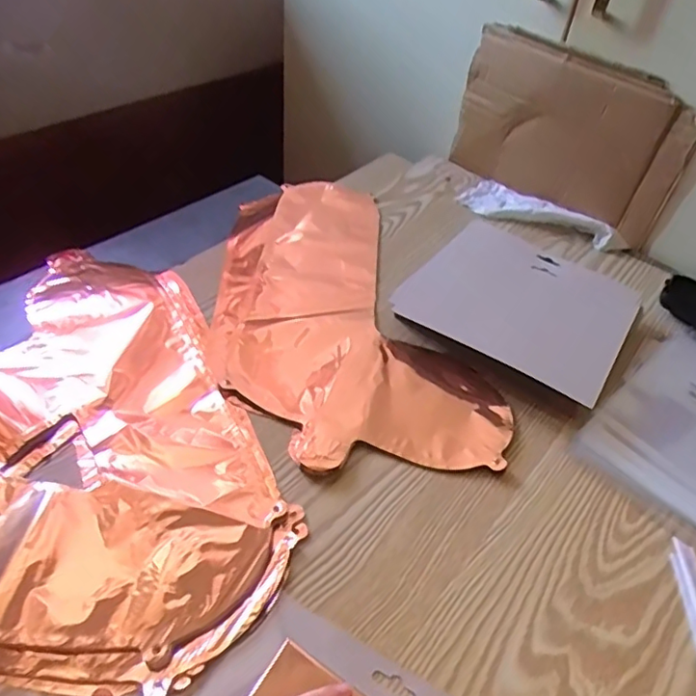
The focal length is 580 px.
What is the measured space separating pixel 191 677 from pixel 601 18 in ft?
2.33

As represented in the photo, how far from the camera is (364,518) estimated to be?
1.404 feet

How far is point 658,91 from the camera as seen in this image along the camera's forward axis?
62.3 cm

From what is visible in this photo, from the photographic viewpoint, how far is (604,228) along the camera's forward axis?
0.70m

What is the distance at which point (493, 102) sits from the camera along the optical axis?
2.533 feet

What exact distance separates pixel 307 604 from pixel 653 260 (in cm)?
58.7

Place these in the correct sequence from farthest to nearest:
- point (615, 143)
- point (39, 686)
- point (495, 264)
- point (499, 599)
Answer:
point (615, 143), point (495, 264), point (499, 599), point (39, 686)

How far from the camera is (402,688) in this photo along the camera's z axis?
0.35 m

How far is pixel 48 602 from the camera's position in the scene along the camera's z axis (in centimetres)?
35.8

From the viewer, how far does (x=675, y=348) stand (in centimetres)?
58.8

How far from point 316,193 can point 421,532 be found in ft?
1.56

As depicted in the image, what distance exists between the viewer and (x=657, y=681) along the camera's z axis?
1.192 ft

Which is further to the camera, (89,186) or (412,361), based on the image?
(89,186)

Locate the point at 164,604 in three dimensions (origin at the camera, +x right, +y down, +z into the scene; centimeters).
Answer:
(-11.5, 16.1, 36.4)

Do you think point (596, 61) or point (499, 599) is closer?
point (499, 599)

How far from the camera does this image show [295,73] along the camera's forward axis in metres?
1.06

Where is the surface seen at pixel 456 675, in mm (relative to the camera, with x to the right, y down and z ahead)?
(66, 200, 355)

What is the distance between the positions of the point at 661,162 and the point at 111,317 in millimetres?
614

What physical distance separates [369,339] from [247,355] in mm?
116

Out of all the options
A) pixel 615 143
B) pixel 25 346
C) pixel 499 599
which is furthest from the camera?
pixel 615 143

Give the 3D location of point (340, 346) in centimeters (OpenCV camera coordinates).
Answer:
(-0.7, -0.1, 54.3)

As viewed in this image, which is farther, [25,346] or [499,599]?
[25,346]

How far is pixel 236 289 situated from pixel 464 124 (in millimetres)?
420
